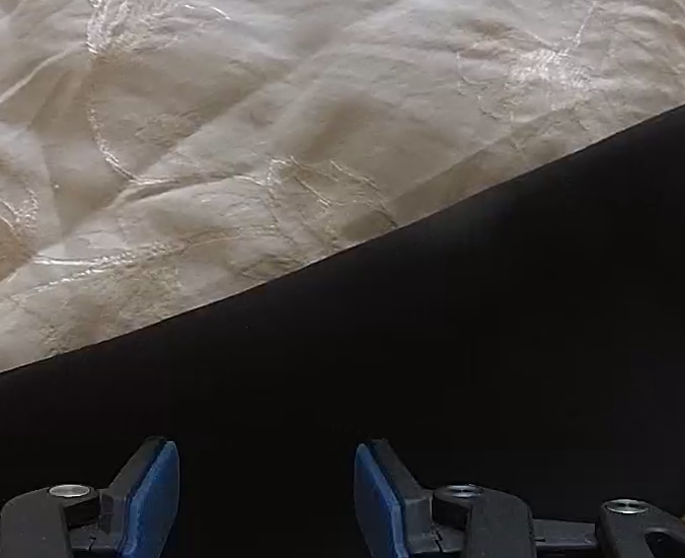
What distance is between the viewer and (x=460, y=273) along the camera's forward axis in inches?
7.70

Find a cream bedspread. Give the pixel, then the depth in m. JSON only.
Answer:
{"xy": [124, 11], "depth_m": 0.224}

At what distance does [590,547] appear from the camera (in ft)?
0.303

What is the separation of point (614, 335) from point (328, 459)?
82 millimetres

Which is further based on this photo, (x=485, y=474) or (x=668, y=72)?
(x=668, y=72)

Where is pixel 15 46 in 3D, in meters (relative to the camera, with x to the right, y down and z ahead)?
(-0.105, -0.077, 0.221)

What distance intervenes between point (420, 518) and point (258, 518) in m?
0.086

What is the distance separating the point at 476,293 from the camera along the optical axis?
19.4cm

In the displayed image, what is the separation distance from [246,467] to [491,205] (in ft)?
0.306

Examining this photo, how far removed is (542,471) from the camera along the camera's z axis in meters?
0.183

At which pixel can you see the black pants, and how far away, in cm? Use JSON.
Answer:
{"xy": [477, 317], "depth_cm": 19.3}

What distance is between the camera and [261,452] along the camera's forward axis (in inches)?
7.14

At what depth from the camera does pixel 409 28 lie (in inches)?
8.88

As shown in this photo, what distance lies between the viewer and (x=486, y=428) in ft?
0.608

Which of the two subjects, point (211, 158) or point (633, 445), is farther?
point (211, 158)

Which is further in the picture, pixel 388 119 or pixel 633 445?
pixel 388 119

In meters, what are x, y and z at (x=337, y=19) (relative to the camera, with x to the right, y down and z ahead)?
(0.000, -0.081, 0.226)

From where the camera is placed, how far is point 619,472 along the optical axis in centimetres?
18.3

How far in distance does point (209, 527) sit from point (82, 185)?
10.3cm
